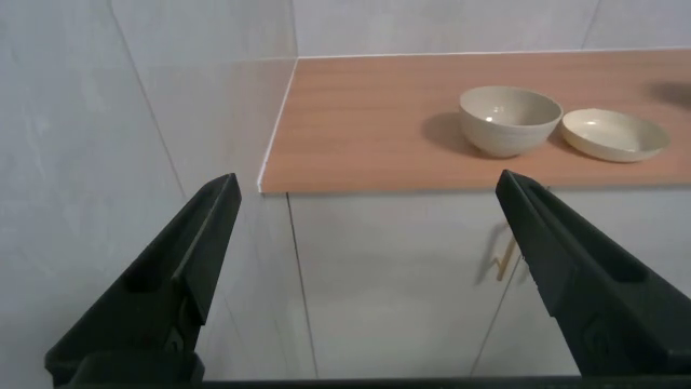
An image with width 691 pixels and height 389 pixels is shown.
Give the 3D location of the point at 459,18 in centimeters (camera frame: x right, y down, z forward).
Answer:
(25.0, -39.6, 76.7)

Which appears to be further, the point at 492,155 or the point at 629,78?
the point at 629,78

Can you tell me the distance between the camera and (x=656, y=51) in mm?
794

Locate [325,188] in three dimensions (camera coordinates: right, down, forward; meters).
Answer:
(-0.024, -0.013, 0.433)

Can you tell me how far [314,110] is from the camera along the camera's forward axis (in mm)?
589

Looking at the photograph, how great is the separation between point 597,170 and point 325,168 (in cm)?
34.2

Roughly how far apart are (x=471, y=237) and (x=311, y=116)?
307 millimetres

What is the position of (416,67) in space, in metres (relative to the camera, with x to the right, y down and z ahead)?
(0.151, -0.280, 0.745)

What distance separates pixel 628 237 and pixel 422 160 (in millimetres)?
306

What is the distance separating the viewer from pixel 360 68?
0.742 m

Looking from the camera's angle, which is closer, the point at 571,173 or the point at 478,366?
the point at 571,173

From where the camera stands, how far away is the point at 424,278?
53.0 centimetres

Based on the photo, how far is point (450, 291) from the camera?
1.795 feet

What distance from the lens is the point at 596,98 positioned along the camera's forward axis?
63.1 centimetres

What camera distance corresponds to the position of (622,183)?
16.39 inches

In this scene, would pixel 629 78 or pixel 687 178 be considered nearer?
pixel 687 178

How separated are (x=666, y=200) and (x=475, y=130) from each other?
0.255 m

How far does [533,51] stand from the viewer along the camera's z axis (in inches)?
31.50

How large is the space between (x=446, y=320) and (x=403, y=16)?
2.072ft

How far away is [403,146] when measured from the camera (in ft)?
1.654

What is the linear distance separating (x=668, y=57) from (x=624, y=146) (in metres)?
0.502
